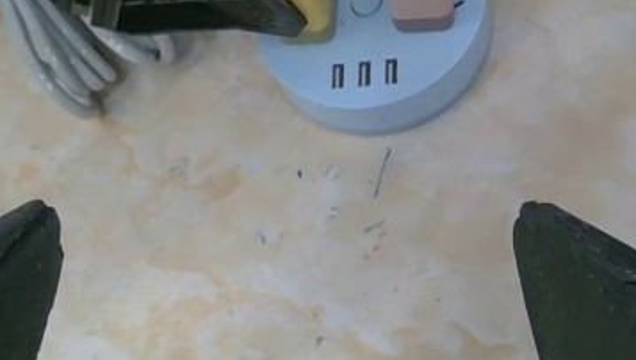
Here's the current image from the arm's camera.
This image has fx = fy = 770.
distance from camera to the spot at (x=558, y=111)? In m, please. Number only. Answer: 0.339
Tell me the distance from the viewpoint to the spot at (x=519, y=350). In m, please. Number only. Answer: 0.311
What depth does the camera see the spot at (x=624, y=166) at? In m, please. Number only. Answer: 0.324
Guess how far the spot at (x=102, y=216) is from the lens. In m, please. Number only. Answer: 0.383
